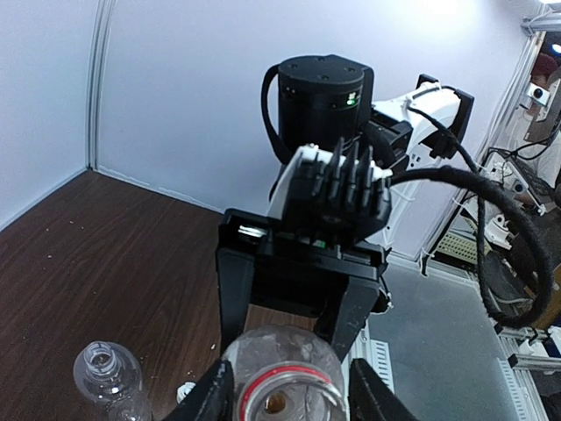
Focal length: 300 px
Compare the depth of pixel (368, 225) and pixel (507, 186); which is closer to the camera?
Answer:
Pixel (368, 225)
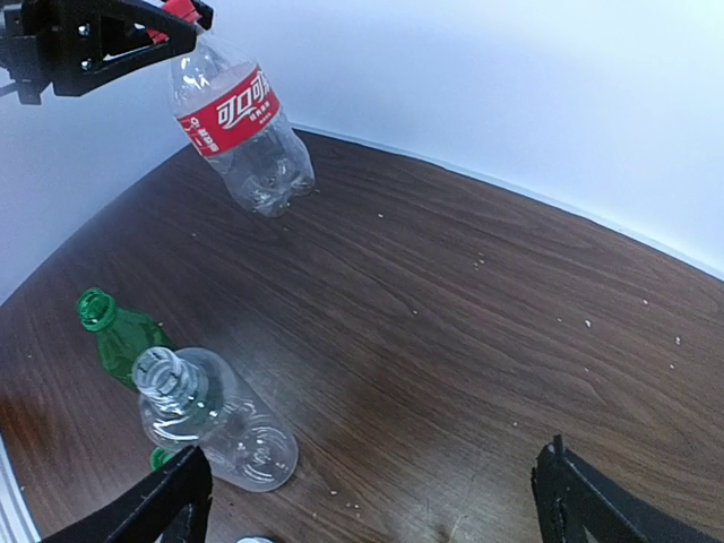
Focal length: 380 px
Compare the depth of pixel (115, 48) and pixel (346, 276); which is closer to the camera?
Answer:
Pixel (115, 48)
